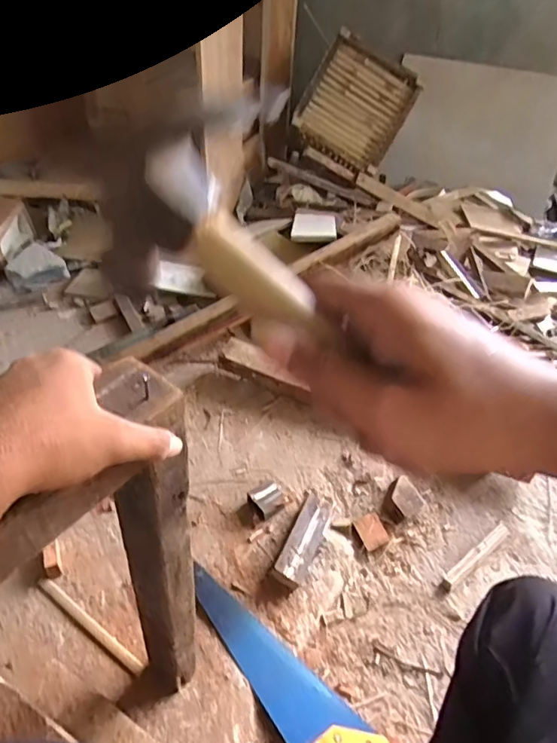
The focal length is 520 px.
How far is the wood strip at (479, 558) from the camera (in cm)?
89.9
